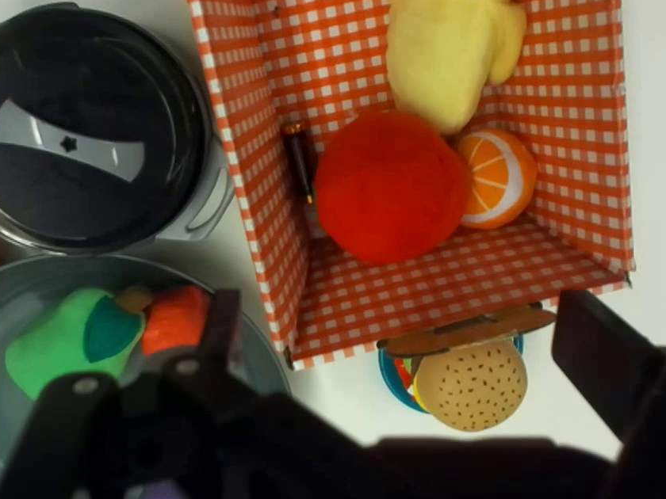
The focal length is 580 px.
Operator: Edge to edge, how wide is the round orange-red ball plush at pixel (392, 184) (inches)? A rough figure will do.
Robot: That'd be about 3 inches.
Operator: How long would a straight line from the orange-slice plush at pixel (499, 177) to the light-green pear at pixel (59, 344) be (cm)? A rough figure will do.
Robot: About 26 centimeters apart.
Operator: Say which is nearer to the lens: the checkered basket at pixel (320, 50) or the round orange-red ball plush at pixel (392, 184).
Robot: Pretty sure it's the round orange-red ball plush.
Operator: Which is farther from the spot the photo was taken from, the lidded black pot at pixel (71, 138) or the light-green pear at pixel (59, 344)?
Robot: The light-green pear sits farther back.
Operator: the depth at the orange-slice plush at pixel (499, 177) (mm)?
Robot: Looks like 314 millimeters.
